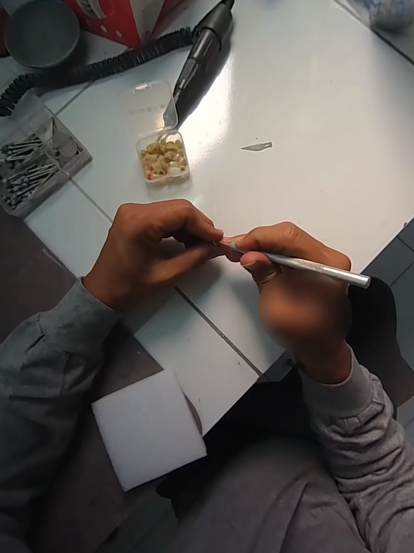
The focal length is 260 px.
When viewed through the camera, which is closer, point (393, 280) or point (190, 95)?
point (190, 95)

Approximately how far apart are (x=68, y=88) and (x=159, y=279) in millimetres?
288

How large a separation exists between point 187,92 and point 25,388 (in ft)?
1.168

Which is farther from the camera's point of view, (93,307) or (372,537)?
(372,537)

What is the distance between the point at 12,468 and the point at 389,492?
15.03 inches

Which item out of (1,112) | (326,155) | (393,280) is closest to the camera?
(1,112)

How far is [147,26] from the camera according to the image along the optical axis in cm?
31.3

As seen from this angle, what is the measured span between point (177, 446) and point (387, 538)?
0.231 metres

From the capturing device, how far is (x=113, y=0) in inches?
11.03

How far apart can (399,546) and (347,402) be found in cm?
13.7

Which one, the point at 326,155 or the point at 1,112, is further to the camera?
the point at 326,155

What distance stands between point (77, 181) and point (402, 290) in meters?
1.206

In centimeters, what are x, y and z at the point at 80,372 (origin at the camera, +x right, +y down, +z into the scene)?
(-12.3, 9.3, 24.8)

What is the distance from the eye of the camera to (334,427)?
0.946 ft

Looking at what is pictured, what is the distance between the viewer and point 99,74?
12.68 inches

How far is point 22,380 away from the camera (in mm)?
228

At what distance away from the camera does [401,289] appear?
103.7cm

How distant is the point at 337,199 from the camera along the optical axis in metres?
0.636

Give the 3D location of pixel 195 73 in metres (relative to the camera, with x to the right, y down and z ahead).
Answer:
(-0.014, -0.236, 0.298)

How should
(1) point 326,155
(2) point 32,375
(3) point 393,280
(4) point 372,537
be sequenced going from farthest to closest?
(3) point 393,280 → (1) point 326,155 → (4) point 372,537 → (2) point 32,375

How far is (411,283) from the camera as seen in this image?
102.5cm

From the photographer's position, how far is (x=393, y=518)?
26.2cm

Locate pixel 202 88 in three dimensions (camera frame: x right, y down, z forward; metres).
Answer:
(-0.005, -0.234, 0.320)
